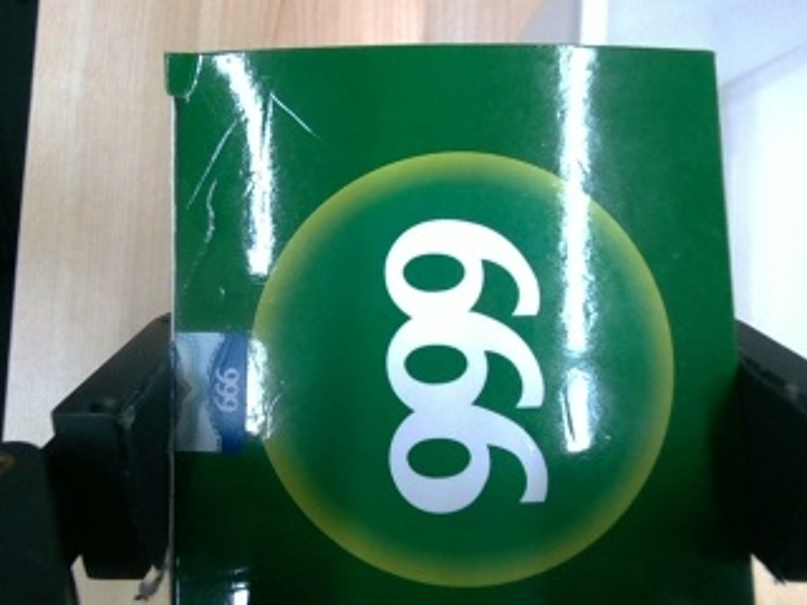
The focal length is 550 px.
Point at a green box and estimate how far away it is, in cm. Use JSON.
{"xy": [452, 308], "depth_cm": 7.7}
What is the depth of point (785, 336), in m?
0.338
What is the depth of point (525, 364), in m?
0.077
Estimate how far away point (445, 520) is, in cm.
7.5
